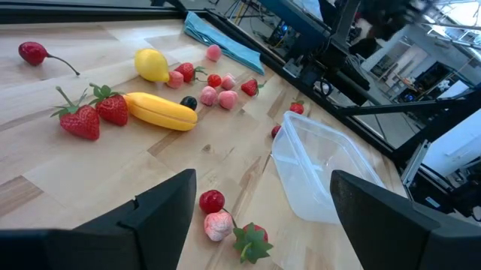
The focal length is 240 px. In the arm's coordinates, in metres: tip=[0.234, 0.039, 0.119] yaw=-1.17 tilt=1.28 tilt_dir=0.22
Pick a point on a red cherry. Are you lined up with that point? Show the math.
Red cherry: at (213, 199)
Spot straight below the gripper: below the image
Error right in the image ≈ 0.039 m
Error up in the image ≈ 0.101 m
Image right, in the arm's axes = (cos(yaw), sin(yaw)) = (cos(-1.17), sin(-1.17)) = (0.390, -0.921)
Image up, in the arm's axes = (-sin(yaw), cos(yaw)) = (0.921, 0.390)
Move = error right × image right + error up × image up = 0.039 × (0.390, -0.921) + 0.101 × (0.921, 0.390) = (0.108, 0.003) m
Goal = tip + move = (0.234, 0.039) + (0.108, 0.003) = (0.342, 0.042) m
Length of the move = √(0.108² + 0.003²) = 0.108 m
Lined up (within 0.02 m)? 0.108 ≥ 0.02, so no
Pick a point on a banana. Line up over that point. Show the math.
Banana: at (152, 109)
Spot straight below the gripper: below the image
Error right in the image ≈ -0.065 m
Error up in the image ≈ 0.206 m
Image right, in the arm's axes = (cos(yaw), sin(yaw)) = (cos(-1.17), sin(-1.17)) = (0.390, -0.921)
Image up, in the arm's axes = (-sin(yaw), cos(yaw)) = (0.921, 0.390)
Move = error right × image right + error up × image up = -0.065 × (0.390, -0.921) + 0.206 × (0.921, 0.390) = (0.164, 0.140) m
Goal = tip + move = (0.234, 0.039) + (0.164, 0.140) = (0.398, 0.179) m
Length of the move = √(0.164² + 0.140²) = 0.216 m
Already lined up (within 0.02 m)? 0.216 ≥ 0.02, so no
